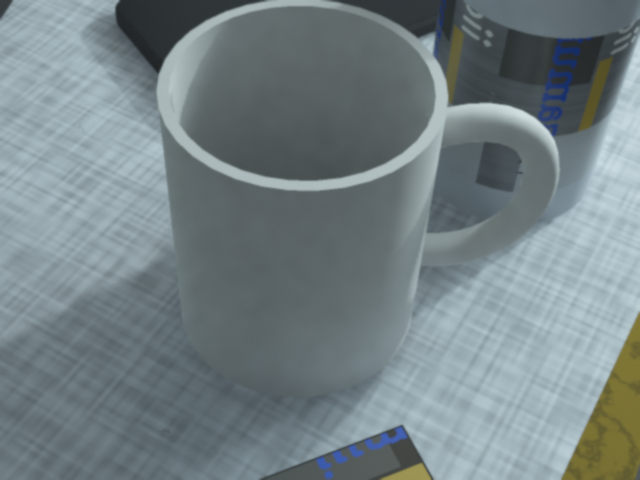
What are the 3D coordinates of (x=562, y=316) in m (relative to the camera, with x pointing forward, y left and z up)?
(0.315, -0.075, -0.024)

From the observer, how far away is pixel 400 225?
9.92 inches

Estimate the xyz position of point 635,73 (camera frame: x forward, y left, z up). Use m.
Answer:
(0.395, -0.123, 0.065)

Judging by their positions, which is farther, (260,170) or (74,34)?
(74,34)

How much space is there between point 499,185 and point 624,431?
0.284 feet

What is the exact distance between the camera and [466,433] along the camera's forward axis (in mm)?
287

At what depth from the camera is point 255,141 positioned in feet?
1.007

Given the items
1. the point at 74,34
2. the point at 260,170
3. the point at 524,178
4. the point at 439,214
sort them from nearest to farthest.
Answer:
the point at 524,178 < the point at 260,170 < the point at 439,214 < the point at 74,34

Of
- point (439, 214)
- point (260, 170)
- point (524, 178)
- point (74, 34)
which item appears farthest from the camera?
point (74, 34)

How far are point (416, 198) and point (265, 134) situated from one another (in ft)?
0.236

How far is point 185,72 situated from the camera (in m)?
0.264

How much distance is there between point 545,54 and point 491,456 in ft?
0.373

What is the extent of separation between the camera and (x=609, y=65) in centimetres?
29.6

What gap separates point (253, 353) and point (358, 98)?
0.258 ft

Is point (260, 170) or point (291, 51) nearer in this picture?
point (291, 51)

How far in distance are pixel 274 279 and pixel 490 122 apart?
0.226 feet

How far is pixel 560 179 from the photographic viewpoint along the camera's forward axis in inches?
12.89

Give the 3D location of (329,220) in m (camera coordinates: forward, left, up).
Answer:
(0.237, -0.002, 0.005)

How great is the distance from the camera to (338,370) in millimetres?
286

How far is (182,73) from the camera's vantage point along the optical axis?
0.860 ft

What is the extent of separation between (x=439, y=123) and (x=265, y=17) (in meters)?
0.062

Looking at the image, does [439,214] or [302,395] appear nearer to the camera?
[302,395]

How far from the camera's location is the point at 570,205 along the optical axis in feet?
1.127
